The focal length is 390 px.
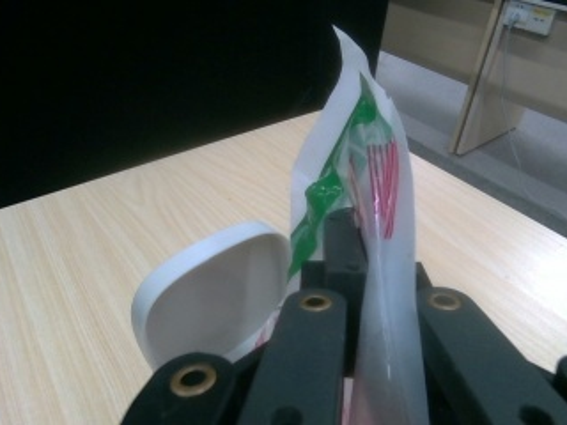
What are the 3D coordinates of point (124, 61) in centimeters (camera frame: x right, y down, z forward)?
(-26.4, -25.4, 67.0)

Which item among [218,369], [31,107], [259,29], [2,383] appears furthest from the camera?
[259,29]

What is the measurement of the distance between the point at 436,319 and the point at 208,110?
82.9cm

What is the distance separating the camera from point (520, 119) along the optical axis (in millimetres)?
1950

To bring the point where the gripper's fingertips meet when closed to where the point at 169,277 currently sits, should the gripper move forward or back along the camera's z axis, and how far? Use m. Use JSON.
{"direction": "forward", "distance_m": 0.032}

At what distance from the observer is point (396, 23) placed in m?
1.758

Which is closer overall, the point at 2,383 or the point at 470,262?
the point at 2,383

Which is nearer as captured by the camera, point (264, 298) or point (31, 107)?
point (264, 298)

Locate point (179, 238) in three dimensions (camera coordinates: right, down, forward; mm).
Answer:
(-106, 27, 410)

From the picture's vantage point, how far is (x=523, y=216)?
1.450 ft

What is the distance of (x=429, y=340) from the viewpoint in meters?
0.063

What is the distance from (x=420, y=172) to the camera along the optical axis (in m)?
0.508

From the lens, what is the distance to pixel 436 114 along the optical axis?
2115mm

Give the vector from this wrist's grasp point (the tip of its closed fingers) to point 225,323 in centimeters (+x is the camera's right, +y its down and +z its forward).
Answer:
(-4.5, 4.1, 6.6)

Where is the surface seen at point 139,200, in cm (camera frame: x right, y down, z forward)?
(-16.4, -1.3, 45.6)

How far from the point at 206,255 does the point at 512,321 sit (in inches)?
12.17

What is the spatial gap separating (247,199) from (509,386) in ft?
1.370

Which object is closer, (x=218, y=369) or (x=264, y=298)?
(x=218, y=369)

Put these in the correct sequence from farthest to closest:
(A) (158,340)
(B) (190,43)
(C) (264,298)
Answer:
(B) (190,43) → (C) (264,298) → (A) (158,340)

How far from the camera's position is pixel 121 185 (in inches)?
18.91

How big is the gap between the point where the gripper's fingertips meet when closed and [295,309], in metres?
0.045

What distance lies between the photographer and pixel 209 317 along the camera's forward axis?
0.166m

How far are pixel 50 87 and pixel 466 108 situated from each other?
1.554 m

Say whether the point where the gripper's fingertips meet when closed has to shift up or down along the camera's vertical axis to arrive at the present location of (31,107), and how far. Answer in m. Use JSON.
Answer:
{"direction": "up", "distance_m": 0.169}

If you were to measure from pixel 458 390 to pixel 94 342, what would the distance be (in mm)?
327

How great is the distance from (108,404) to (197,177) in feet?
0.907

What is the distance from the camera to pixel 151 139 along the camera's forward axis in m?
0.781
